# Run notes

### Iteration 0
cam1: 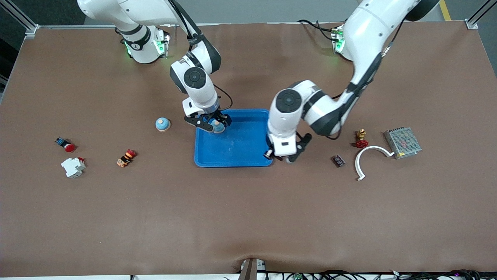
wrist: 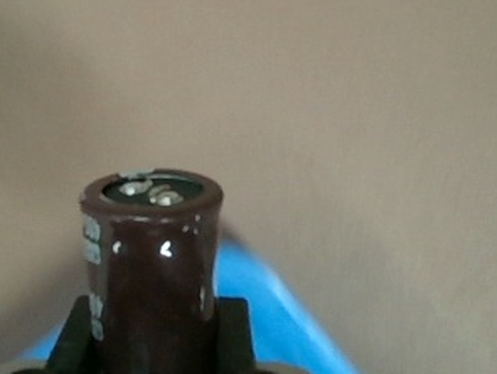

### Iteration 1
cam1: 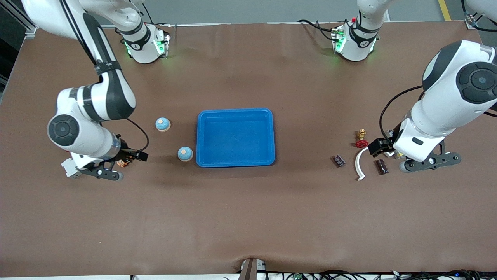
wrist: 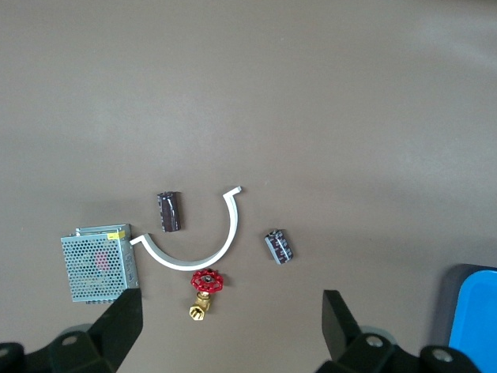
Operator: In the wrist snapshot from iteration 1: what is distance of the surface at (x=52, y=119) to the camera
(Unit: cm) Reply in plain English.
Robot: Somewhere near 50.8 cm.
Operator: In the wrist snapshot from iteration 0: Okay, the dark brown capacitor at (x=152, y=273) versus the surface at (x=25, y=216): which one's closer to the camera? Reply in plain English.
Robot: It looks like the dark brown capacitor at (x=152, y=273) is nearer.
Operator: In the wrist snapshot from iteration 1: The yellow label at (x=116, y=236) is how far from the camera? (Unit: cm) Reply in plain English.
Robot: It's 47.8 cm away.
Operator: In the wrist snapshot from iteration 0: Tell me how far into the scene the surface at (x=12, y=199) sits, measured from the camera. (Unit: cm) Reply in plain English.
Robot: Looks like 25.7 cm.
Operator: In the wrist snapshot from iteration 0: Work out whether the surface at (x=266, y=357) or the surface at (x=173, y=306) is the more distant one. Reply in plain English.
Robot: The surface at (x=266, y=357), it's more distant.
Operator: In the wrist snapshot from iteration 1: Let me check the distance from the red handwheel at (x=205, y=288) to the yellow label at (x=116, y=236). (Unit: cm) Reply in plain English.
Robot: Close to 16.2 cm.
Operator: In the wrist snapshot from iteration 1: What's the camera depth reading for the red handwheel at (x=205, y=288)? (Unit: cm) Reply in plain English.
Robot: Close to 46.5 cm.
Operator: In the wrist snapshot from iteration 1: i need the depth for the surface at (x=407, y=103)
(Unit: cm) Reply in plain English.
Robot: The surface at (x=407, y=103) sits about 45.1 cm away.
